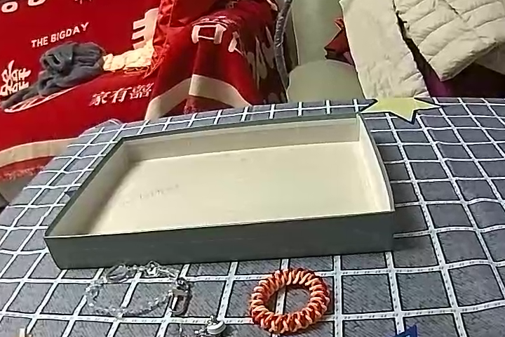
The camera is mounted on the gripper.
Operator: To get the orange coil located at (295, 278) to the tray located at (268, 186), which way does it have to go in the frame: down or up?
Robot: Up.
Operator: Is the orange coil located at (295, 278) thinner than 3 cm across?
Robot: No.
